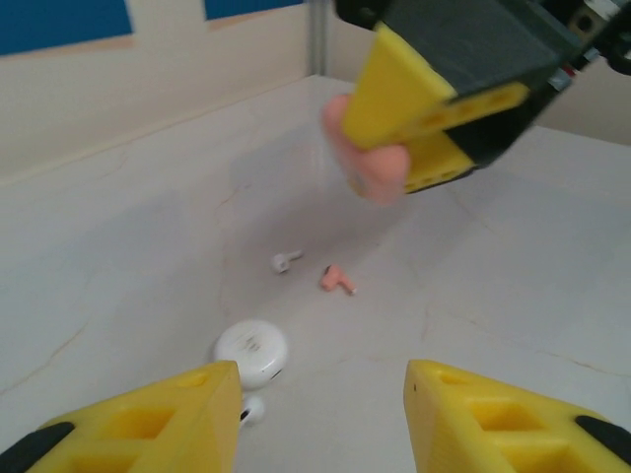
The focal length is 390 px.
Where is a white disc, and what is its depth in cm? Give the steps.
Location: (252, 344)
Endpoints: (230, 327), (276, 375)
Size in pixels = √((276 − 230)² + (375 − 327)²) = 66 px
Physical size ≈ 4.6 cm
Distance = focal length × physical size / size in pixels = 390 × 4.6 / 66 = 27.2 cm
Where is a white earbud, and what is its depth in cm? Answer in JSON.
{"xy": [252, 413], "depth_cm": 22.5}
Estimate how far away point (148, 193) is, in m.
0.442
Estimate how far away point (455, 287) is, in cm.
32.3
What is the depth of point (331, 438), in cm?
22.6
